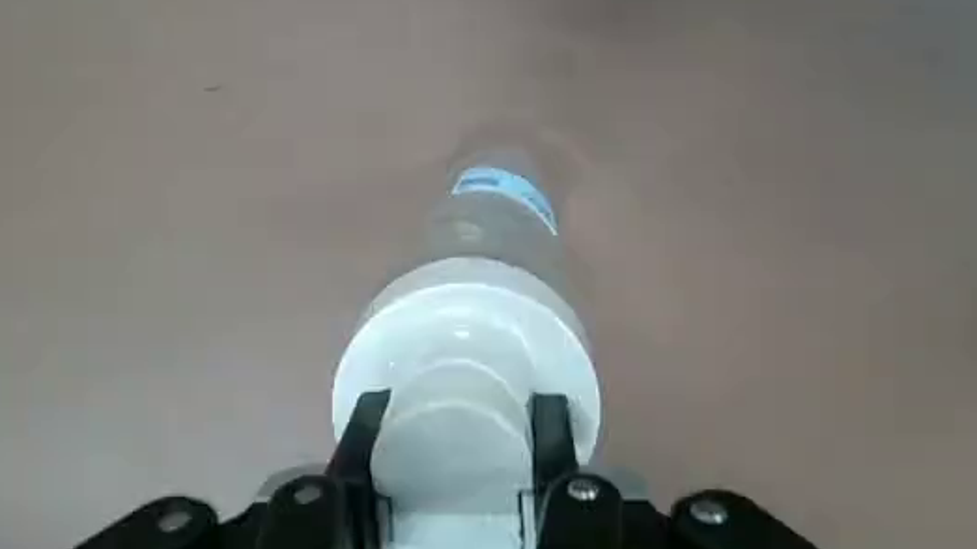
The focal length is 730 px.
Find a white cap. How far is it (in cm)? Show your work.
Position in the image: (462, 337)
Opposite edges: (385, 548), (537, 280)
Apparent size = √((537 - 385)² + (548 - 280)²) = 308 px
True size ≈ 6.3 cm
Depth = focal length · true size / apparent size = 730 · 6.3 / 308 = 14.9 cm
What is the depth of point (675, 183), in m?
0.38
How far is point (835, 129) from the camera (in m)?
0.37
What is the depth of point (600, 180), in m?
0.38
